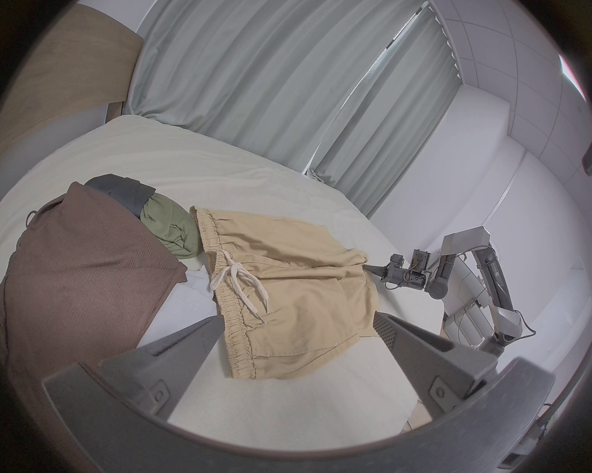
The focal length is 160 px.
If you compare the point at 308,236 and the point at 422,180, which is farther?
the point at 422,180

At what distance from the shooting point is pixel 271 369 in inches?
6.48

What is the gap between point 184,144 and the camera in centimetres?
55.5

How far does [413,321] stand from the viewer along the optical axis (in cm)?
44.9

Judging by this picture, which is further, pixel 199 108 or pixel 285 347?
pixel 199 108

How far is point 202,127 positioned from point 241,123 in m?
0.260

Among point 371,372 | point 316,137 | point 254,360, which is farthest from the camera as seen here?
point 316,137

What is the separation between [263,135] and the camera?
1031 millimetres

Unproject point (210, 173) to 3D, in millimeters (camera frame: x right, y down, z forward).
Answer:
(-288, -213, 478)

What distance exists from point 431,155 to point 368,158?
103.3 cm

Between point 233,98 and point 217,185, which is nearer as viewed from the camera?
point 217,185

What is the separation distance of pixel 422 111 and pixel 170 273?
2.451 metres

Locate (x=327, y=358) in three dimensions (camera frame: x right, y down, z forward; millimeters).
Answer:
(52, 198, 218)

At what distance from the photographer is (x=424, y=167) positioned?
65.45 inches

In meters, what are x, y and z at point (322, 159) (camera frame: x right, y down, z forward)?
(0.238, -0.711, 1.371)

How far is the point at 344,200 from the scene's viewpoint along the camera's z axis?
141.9cm

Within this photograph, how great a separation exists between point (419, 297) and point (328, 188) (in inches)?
45.21

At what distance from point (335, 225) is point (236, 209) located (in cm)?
46.9

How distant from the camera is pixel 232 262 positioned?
0.228 meters

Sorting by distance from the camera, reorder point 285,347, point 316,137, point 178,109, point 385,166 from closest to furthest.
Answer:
1. point 285,347
2. point 178,109
3. point 316,137
4. point 385,166

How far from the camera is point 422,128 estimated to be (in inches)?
55.42

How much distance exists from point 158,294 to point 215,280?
8.0 cm

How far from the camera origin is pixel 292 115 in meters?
0.990
